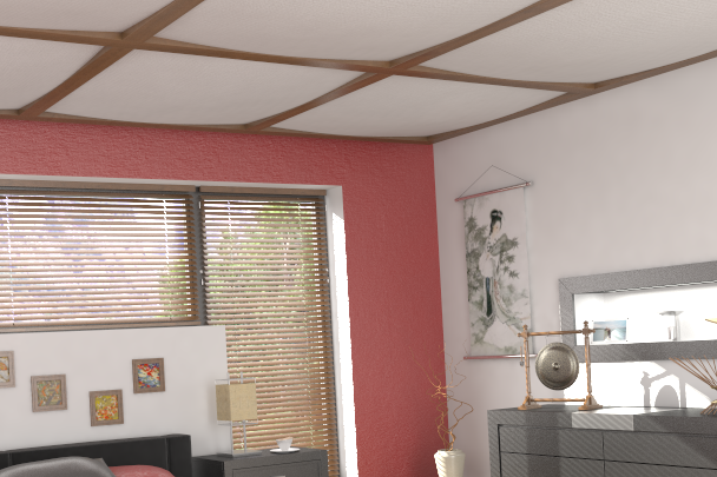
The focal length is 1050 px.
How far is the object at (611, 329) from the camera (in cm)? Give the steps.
Opposite edges: (593, 332), (626, 330)
Real size: about 19.6 cm
Apparent size = sqrt((626 - 593)^2 + (332 - 330)^2) = 33 px
Depth = focal length * real size / apparent size = 1050 * 19.6 / 33 = 623.6 cm
